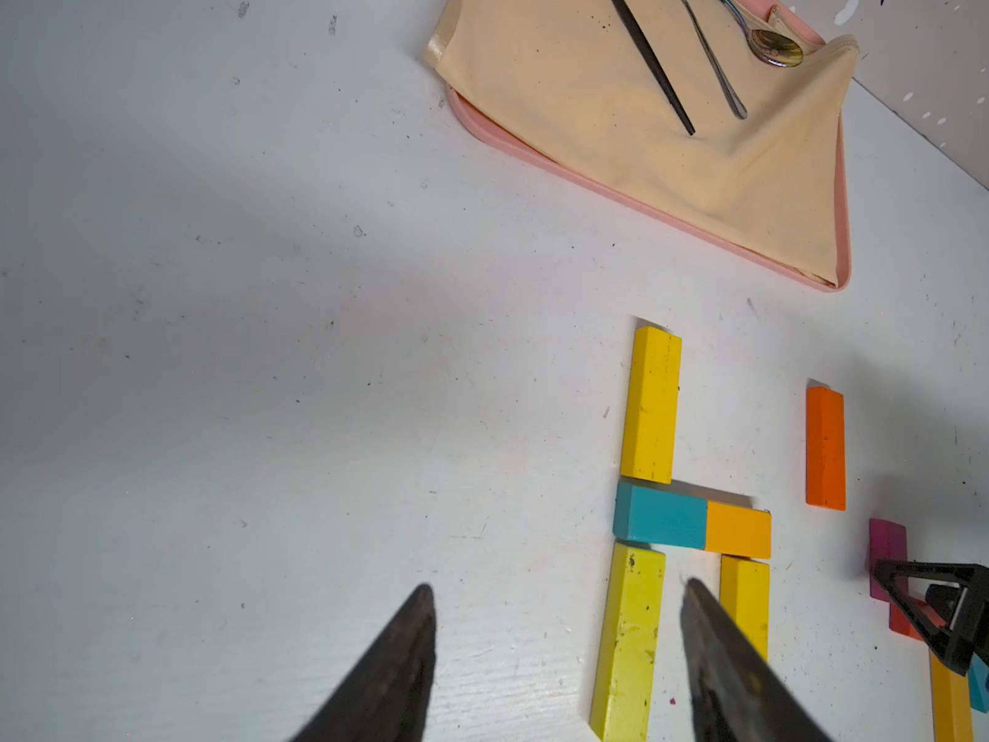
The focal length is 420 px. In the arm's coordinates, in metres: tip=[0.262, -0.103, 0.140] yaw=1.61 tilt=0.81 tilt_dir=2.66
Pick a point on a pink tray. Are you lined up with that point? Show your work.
Pink tray: pixel (485, 130)
Spot straight below the gripper: (435, 524)
Offset right in the image ≈ 0.014 m
Offset up in the image ≈ 0.205 m
Image right, in the arm's axes = (cos(yaw), sin(yaw)) = (cos(1.61), sin(1.61)) = (-0.039, 0.999)
Image up, in the arm's axes = (-sin(yaw), cos(yaw)) = (-0.999, -0.039)
Move = offset right * image right + offset up * image up = 0.014 * (-0.039, 0.999) + 0.205 * (-0.999, -0.039) = (-0.205, 0.006) m
New position = tip + move = (0.262, -0.103) + (-0.205, 0.006) = (0.057, -0.097) m
Length of the move = sqrt((-0.205)^2 + 0.006^2) = 0.205 m
Lined up (within 0.02 m)? 0.205 >= 0.02, so no
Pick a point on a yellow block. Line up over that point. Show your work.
Yellow block: pixel (621, 702)
Spot straight below the gripper: (435, 524)
Offset right in the image ≈ 0.100 m
Offset up in the image ≈ -0.088 m
Image right, in the arm's axes = (cos(yaw), sin(yaw)) = (cos(1.61), sin(1.61)) = (-0.039, 0.999)
Image up, in the arm's axes = (-sin(yaw), cos(yaw)) = (-0.999, -0.039)
Move = offset right * image right + offset up * image up = 0.100 * (-0.039, 0.999) + (-0.088) * (-0.999, -0.039) = (0.084, 0.103) m
New position = tip + move = (0.262, -0.103) + (0.084, 0.103) = (0.346, 0.000) m
Length of the move = sqrt(0.084^2 + 0.103^2) = 0.133 m
Lined up already (within 0.02 m)? 0.133 >= 0.02, so no
